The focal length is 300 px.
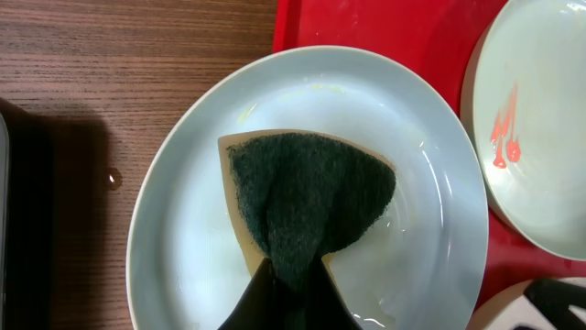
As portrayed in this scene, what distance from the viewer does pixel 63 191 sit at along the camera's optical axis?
142mm

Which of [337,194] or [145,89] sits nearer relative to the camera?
[337,194]

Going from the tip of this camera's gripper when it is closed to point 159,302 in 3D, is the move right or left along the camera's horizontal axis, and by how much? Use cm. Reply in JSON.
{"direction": "left", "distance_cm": 5.5}

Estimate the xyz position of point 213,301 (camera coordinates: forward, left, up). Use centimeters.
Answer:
(13.6, 3.7, -6.2)

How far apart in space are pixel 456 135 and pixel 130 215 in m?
0.176

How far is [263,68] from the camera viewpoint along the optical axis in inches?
5.14

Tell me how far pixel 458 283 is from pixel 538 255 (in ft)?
0.260

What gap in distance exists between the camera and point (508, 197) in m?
0.193

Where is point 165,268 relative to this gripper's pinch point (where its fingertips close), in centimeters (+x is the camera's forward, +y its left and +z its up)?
(3.1, 5.4, -1.0)

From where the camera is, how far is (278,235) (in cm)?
8.6

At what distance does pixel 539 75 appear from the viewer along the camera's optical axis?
0.198 m

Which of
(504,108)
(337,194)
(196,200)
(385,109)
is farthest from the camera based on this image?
(504,108)

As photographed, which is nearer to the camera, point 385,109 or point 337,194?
point 337,194

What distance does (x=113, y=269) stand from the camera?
5.78 inches

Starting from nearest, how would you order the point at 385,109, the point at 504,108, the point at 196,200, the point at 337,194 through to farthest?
the point at 337,194 < the point at 196,200 < the point at 385,109 < the point at 504,108

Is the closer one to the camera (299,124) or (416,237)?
(299,124)

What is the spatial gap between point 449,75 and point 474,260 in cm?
11.2

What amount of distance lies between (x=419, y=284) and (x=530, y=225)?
0.299ft

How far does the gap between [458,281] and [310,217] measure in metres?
0.132

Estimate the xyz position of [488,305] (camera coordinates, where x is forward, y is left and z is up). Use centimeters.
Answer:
(18.3, -12.1, -8.7)

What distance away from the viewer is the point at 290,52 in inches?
5.17

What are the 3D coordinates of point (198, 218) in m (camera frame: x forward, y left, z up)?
(0.133, 0.043, -0.024)

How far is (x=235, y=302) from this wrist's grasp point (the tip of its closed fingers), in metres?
0.061

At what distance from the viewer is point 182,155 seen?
12.8 centimetres

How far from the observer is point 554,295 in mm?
138

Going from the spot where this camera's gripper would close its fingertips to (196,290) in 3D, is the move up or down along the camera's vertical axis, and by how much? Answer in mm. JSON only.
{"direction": "down", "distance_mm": 22}

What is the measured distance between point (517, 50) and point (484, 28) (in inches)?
1.08
